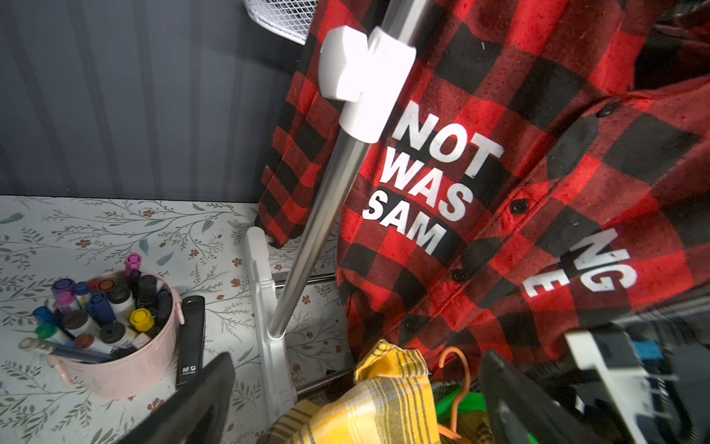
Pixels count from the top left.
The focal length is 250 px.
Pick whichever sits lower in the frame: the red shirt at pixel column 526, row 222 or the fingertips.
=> the fingertips
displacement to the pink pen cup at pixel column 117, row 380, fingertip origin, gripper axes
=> 9.5 inches left, 6.3 inches down, 3.7 inches forward
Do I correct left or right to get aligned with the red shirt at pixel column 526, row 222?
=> right
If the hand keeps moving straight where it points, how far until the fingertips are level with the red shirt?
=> ~5.0 inches
